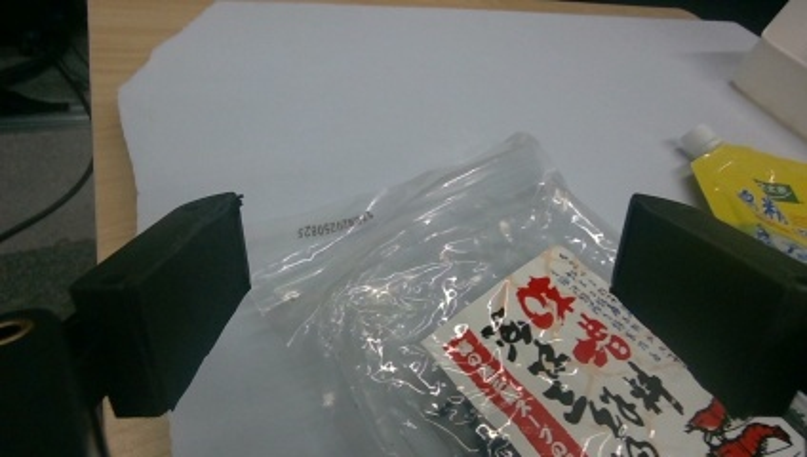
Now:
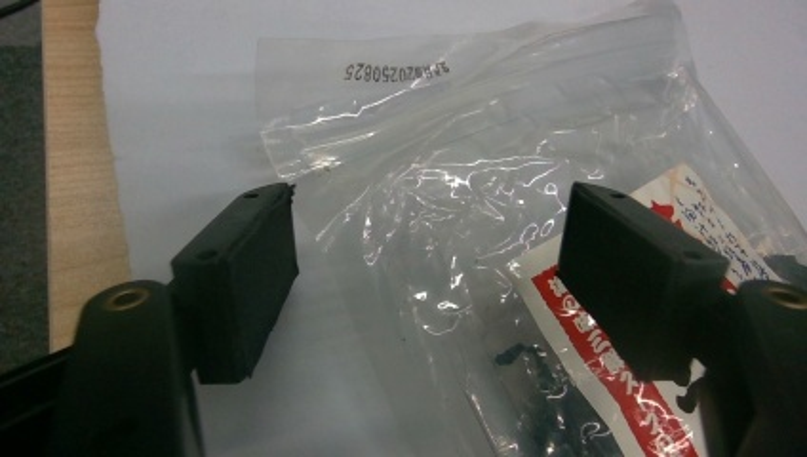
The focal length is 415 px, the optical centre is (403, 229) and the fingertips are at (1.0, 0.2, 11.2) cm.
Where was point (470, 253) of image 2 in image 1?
[395, 337]
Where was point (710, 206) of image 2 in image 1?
[582, 271]
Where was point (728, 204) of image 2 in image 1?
[597, 267]
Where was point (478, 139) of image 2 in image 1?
[393, 260]
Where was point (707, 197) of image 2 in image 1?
[578, 265]
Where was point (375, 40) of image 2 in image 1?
[316, 209]
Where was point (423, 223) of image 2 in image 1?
[359, 323]
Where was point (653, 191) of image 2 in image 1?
[530, 270]
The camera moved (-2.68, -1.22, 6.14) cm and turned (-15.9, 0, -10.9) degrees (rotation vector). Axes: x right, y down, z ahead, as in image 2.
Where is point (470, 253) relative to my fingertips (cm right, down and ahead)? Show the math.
Match in image 1: (395, 337)
Lens distortion: small
Corrected for the turn = (395, 337) rotated by (15.9, 0, 10.9) degrees = (386, 217)
Parallax in x = 386 - 470 = -84 px
Pixels from centre = 386 - 403 = -17 px
Depth = (focal length * move right - pixels from centre * move ahead) / parallax = (415 * (-2.68) - (-17) * 6.14) / (-84) = (-1112.2 - (-104.38)) / (-84) = -1007.82 / (-84) = 12.0 cm
Right of the camera = (x - centre x) * depth / focal length = (470 - 403) * 12.0 / 415 = 1.9 cm
Down from the camera = (y - centre y) * depth / focal length = (253 - 229) * 12.0 / 415 = 0.7 cm
From the fingertips = (right, down, depth) - fingertips = (1.9, 0.7, 12.0) - (1.0, 0.2, 11.2) = (0.9, 0.5, 0.8) cm
Between the fingers? maybe
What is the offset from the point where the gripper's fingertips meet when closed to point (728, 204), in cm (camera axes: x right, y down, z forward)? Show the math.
Match in image 1: (597, 267)
Lens distortion: small
Corrected for the turn = (597, 267) rotated by (15.9, 0, 10.9) degrees = (597, 188)
Parallax in x = 597 - 728 = -131 px
Pixels from centre = 597 - 403 = 194 px
Depth = (focal length * move right - pixels from centre * move ahead) / parallax = (415 * (-2.68) - 194 * 6.14) / (-131) = (-1112.2 - 1191.16) / (-131) = -2303.36 / (-131) = 17.6 cm
Right of the camera ~ 14.0 cm
Down from the camera ~ -1.1 cm
From the fingertips = (right, down, depth) - fingertips = (14.0, -1.1, 17.6) - (1.0, 0.2, 11.2) = (13.0, -1.3, 6.4) cm
Between the fingers? no
